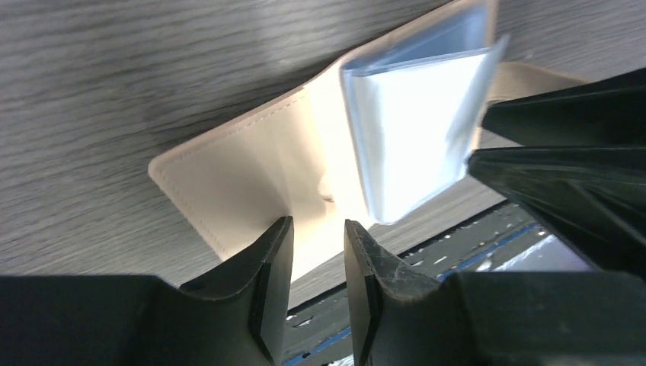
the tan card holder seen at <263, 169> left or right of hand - left
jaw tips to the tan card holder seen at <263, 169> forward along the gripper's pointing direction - 0.4 inches
